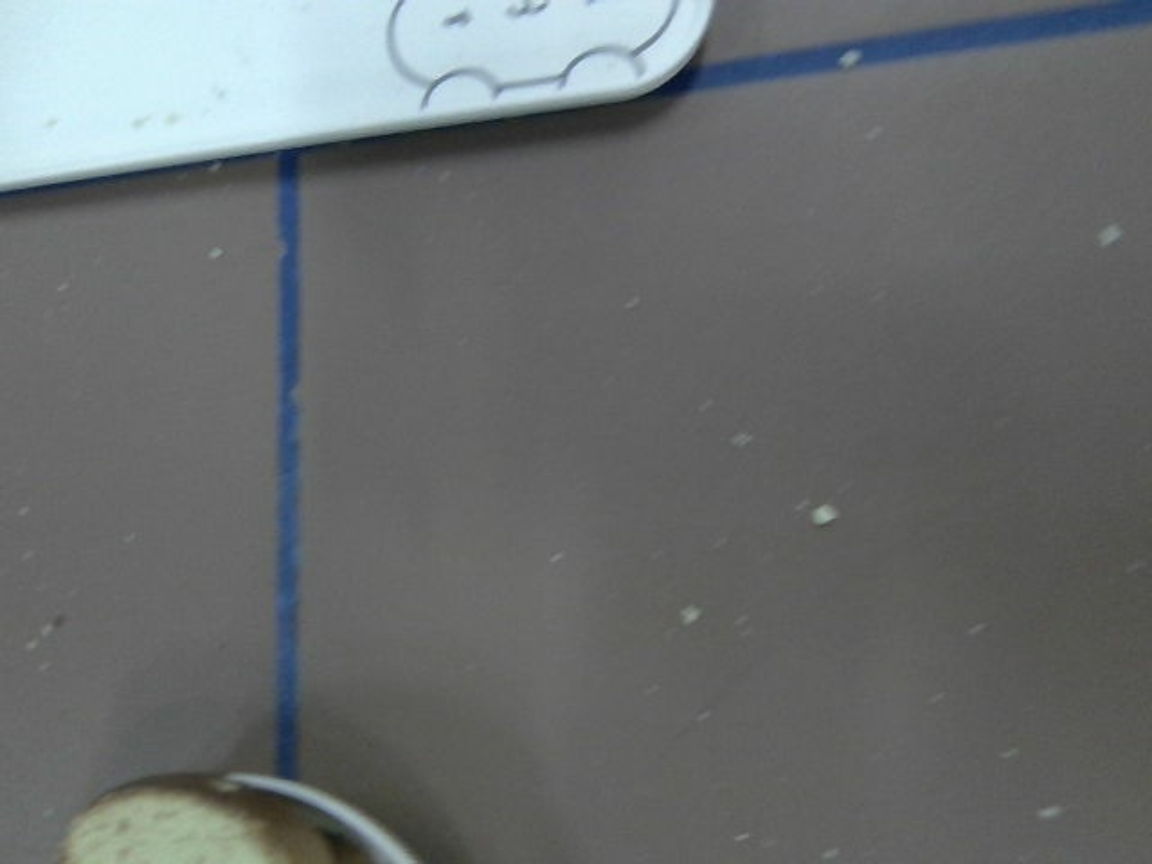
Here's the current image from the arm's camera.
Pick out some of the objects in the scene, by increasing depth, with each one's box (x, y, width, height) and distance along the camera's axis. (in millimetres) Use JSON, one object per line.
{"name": "bread slice", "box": [61, 776, 276, 88], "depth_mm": 278}
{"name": "white bowl", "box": [225, 774, 194, 90], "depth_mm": 295}
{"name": "white tray", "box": [0, 0, 713, 189], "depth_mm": 370}

